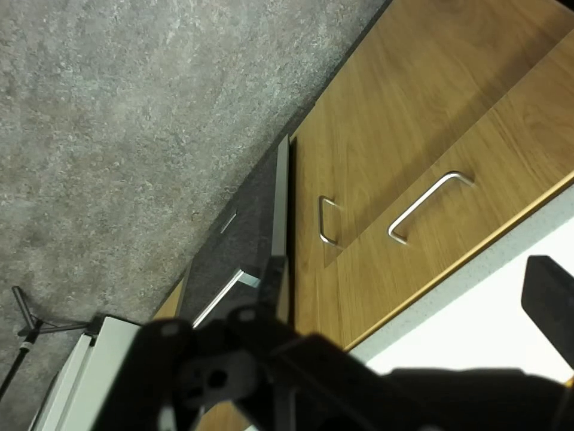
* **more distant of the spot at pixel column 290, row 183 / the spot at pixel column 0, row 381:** spot at pixel column 0, row 381
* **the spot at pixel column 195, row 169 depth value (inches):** 53.1
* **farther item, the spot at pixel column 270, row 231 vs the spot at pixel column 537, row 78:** spot at pixel column 270, row 231
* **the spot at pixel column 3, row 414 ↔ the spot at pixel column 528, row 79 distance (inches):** 105.4
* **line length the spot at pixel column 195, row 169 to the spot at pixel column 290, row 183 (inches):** 18.6
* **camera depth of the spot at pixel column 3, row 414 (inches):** 88.5
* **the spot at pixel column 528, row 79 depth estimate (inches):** 17.2
